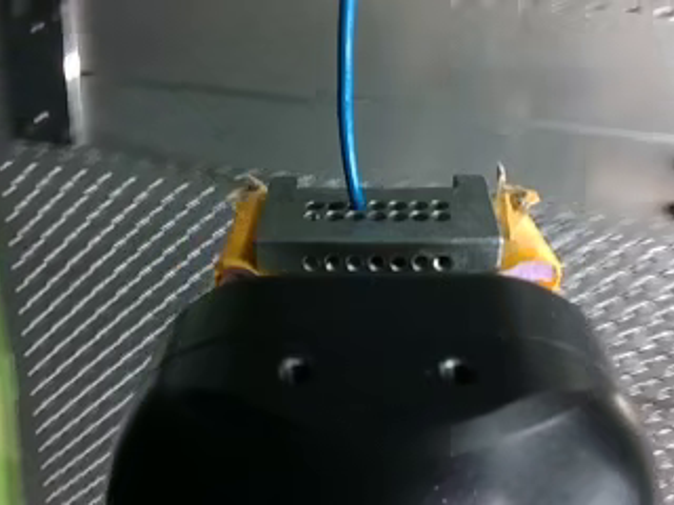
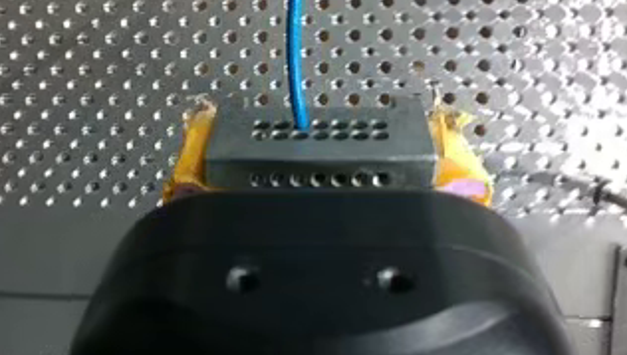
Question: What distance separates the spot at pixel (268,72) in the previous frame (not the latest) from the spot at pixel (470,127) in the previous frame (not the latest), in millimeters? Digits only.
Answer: 138

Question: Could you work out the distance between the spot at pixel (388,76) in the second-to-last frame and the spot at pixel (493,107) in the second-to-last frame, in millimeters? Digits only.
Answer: 71

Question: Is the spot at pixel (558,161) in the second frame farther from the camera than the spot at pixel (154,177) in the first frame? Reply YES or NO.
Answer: NO.

